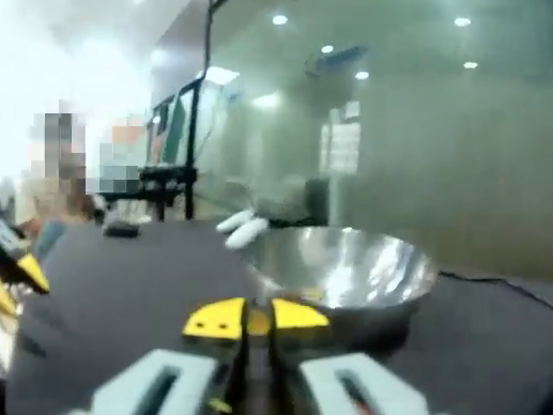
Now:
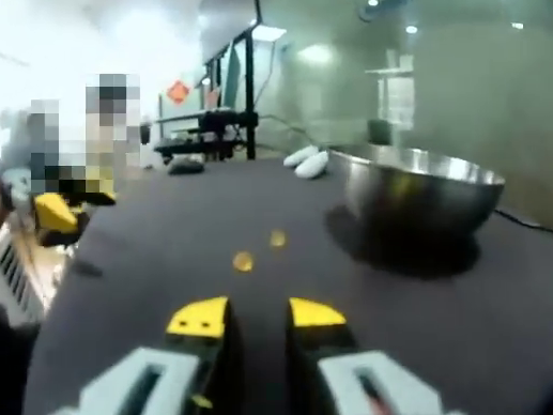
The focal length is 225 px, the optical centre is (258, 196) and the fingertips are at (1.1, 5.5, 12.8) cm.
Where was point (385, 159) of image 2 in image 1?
[311, 242]
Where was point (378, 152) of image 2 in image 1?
[303, 236]
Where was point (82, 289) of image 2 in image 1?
[32, 367]
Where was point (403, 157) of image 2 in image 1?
[332, 237]
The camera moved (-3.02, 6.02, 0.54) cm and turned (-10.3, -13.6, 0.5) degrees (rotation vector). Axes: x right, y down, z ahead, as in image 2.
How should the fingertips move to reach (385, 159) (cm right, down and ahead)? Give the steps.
Match in image 1: (311, 242)
Lens distortion: too large to triangulate
Depth by eye: about 27.5 cm
Right of the camera: about 17.7 cm
Down from the camera: about -5.1 cm
From the fingertips = (right, down, depth) - fingertips = (17.7, -5.1, 27.5) - (1.1, 5.5, 12.8) = (16.6, -10.6, 14.7) cm
Would closing now pinch that exact spot? no
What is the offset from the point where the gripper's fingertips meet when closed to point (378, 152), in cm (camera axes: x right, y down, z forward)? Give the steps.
Match in image 1: (303, 236)
Lens distortion: too large to triangulate
Depth by eye: about 27.7 cm
Right of the camera: about 16.6 cm
Down from the camera: about -6.1 cm
From the fingertips = (right, down, depth) - fingertips = (16.6, -6.1, 27.7) - (1.1, 5.5, 12.8) = (15.5, -11.6, 14.9) cm
Would closing now pinch that exact spot? no
